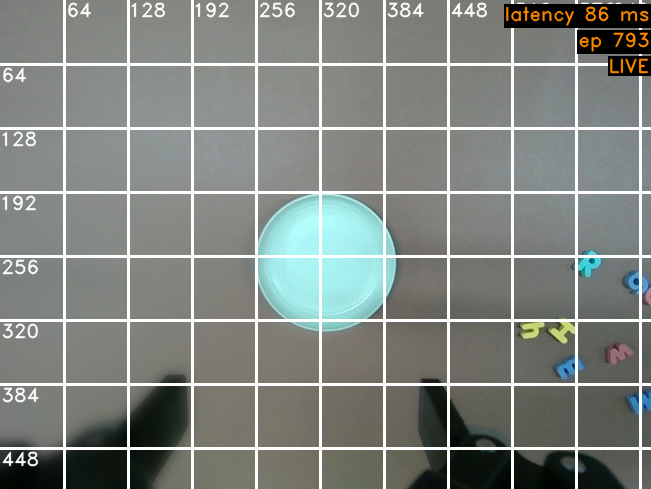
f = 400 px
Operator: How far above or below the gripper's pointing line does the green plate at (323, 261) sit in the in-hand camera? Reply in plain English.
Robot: In the wrist view, the vertical jog that puts the tool tip in line with the green plate at (323, 261) is 0.007 meters up.
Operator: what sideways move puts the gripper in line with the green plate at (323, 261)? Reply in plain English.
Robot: The TCP must translate sideways to align with the green plate at (323, 261), by 0.003 meters right.
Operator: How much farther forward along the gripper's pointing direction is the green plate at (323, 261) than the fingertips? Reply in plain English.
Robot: For the fingertips to be even with the green plate at (323, 261), the arm must advance 0.420 meters.
